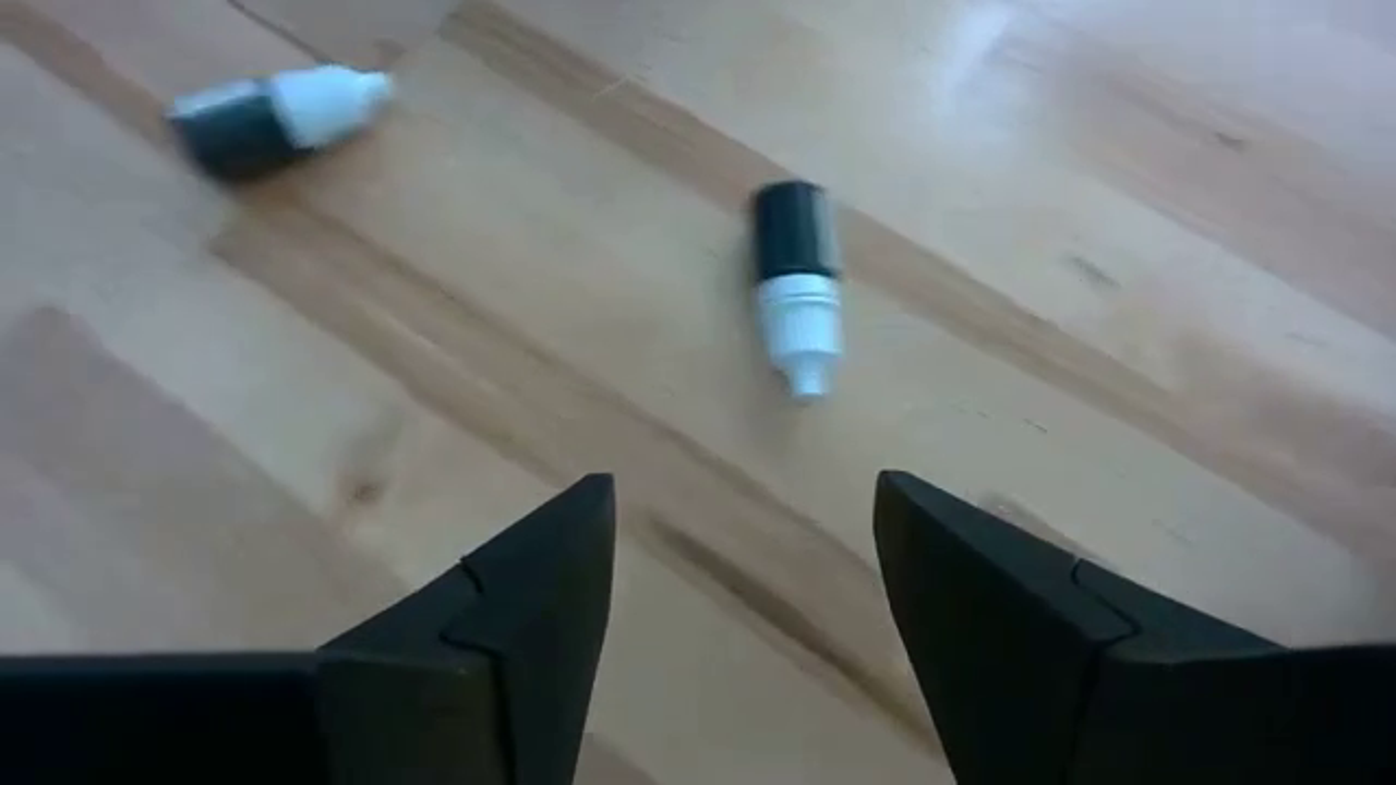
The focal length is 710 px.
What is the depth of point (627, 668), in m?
0.140
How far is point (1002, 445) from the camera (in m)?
0.156
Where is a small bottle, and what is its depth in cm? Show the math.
Location: (249, 123)
Edge pixels: (186, 145), (392, 87)
Size in the image = sqrt((392 - 186)^2 + (145 - 87)^2) = 214 px
Real size ≈ 4.8 cm
Distance = focal length * real size / size in the image = 710 * 4.8 / 214 = 15.9 cm
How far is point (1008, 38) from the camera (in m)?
0.194
